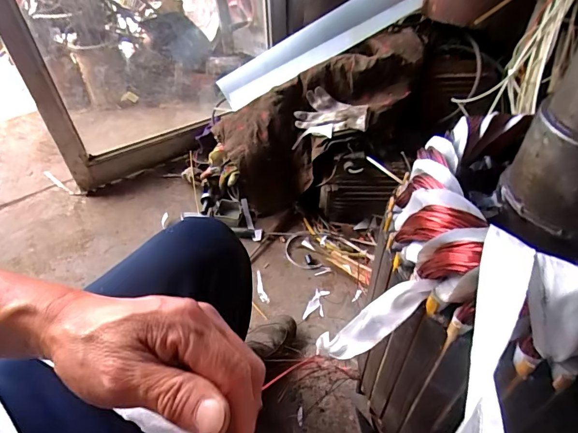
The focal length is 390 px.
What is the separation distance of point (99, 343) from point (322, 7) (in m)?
1.295

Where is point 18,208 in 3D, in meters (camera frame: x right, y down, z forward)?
(-0.815, -0.024, 1.159)

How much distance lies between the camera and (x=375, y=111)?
3.220 ft

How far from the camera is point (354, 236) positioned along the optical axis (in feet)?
3.544

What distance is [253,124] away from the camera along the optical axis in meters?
1.003

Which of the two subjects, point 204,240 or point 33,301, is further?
point 204,240

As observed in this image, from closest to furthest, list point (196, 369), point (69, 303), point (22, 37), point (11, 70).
point (196, 369), point (69, 303), point (22, 37), point (11, 70)

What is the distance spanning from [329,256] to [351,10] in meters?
0.720

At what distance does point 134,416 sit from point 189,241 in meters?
0.181

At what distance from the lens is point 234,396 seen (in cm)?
20.4

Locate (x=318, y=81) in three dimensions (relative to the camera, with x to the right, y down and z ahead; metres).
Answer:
(0.077, -0.356, 1.018)

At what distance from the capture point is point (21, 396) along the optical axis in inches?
13.04

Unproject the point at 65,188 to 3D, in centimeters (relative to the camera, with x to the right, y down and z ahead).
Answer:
(-72.2, -9.1, 124.2)

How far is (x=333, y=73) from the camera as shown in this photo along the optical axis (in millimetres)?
1000

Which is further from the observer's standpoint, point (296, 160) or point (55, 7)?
point (55, 7)

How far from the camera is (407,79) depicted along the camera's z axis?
3.233ft

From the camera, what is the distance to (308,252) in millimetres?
1038

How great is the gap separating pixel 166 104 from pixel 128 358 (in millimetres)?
1508

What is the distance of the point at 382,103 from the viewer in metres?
0.996

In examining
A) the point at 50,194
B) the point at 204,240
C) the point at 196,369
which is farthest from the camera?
the point at 50,194

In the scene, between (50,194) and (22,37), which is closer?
(22,37)

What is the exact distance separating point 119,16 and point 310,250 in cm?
137.9

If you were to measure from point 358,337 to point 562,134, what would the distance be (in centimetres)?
19.2
